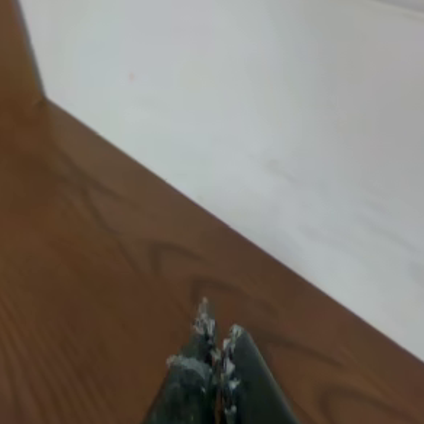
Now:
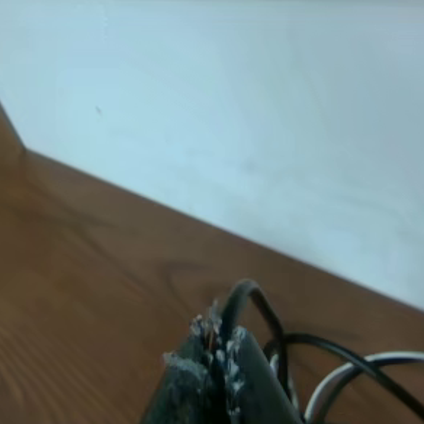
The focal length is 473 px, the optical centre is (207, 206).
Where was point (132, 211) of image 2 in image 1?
[139, 185]
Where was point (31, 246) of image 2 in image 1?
[29, 196]
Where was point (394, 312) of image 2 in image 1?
[381, 347]
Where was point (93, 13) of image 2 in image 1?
out of view
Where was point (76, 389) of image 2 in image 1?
[40, 350]
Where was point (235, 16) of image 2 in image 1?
[294, 4]
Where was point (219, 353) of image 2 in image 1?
on the gripper
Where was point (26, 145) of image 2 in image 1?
[48, 96]
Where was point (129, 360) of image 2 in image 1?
[101, 333]
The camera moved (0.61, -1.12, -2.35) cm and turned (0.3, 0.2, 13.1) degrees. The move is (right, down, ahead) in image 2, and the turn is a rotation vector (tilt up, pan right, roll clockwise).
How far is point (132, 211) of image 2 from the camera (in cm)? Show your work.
Match in image 1: (139, 185)
Lens distortion: small
Corrected for the turn = (139, 185) rotated by (-0.3, -0.2, -13.1) degrees = (135, 204)
Parallax in y = 204 - 211 = -7 px, too small to triangulate
Estimated depth ≈ 79.6 cm
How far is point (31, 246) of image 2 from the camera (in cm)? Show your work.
Match in image 1: (29, 196)
Lens distortion: small
Corrected for the turn = (29, 196) rotated by (-0.3, -0.2, -13.1) degrees = (30, 239)
Parallax in y = 239 - 246 = -7 px, too small to triangulate
Estimated depth ≈ 78.6 cm
